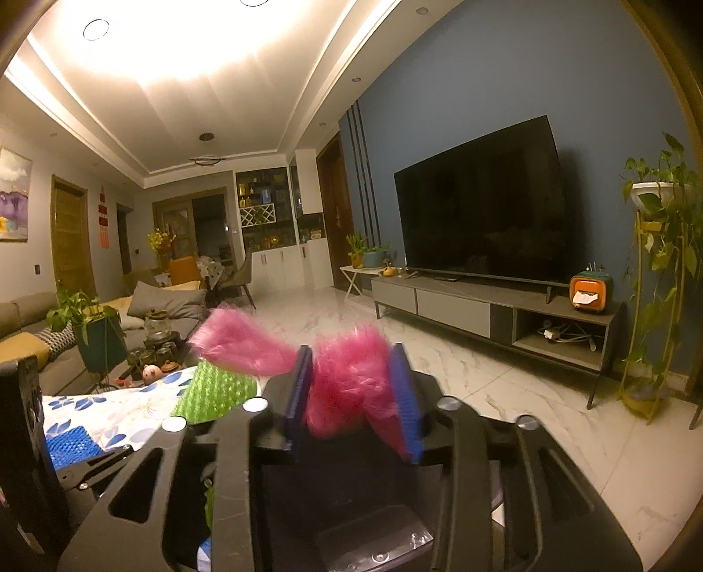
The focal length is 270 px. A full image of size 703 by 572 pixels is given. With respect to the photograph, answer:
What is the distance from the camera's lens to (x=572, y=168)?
91.5cm

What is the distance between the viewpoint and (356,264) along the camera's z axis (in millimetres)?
2890

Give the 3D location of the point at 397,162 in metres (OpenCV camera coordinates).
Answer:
(0.418, -1.169, 2.301)

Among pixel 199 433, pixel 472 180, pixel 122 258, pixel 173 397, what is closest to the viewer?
pixel 199 433

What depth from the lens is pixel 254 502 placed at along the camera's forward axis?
0.142 feet

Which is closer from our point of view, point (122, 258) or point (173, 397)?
point (173, 397)

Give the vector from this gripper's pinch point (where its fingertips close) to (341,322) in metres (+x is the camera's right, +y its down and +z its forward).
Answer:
(-0.105, 0.280, 2.438)

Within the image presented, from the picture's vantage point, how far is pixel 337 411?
0.112 meters

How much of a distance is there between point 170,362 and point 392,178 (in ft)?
7.757

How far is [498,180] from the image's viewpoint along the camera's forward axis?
1249 millimetres

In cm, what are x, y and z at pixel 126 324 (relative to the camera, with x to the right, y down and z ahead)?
(-170.7, 26.9, 151.1)

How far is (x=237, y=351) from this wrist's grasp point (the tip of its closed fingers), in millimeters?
59

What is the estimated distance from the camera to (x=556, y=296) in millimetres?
1033

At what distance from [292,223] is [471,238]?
4.016 metres

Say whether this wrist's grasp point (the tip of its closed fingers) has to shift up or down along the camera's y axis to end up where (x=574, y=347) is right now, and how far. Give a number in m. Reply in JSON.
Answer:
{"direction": "down", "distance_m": 0.221}

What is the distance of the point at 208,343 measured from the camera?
123 mm

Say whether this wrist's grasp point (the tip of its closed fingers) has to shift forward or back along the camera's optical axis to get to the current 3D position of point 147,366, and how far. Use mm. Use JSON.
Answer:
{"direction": "forward", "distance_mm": 538}

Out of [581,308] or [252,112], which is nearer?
[581,308]

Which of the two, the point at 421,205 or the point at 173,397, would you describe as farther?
the point at 421,205

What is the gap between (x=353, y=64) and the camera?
190.3 centimetres

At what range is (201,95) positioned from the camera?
2069 mm

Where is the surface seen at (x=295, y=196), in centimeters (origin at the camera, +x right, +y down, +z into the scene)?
(-104.9, -170.3, 472.8)

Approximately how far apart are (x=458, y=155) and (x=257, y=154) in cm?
414.4

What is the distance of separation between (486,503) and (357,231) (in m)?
3.453

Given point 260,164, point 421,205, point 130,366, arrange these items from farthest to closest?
point 260,164
point 421,205
point 130,366

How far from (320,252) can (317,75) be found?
2892mm

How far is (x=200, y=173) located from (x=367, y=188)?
3.300m
